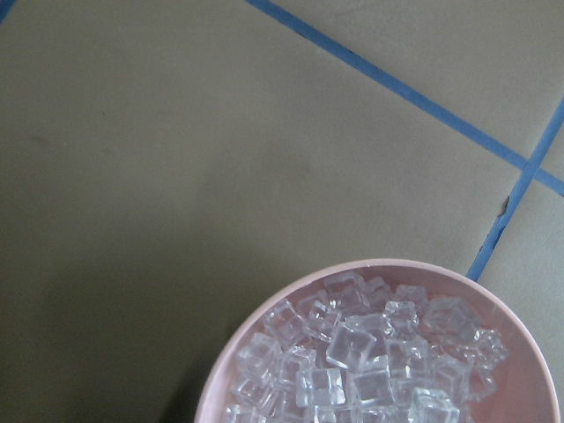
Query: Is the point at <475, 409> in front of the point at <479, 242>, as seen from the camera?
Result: Yes
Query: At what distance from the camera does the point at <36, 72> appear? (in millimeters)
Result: 295 mm
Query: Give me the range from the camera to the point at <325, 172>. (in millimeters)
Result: 315 mm
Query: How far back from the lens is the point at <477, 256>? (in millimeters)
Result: 326 mm
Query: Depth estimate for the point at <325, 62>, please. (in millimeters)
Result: 315 mm
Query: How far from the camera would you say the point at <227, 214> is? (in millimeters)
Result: 308 mm
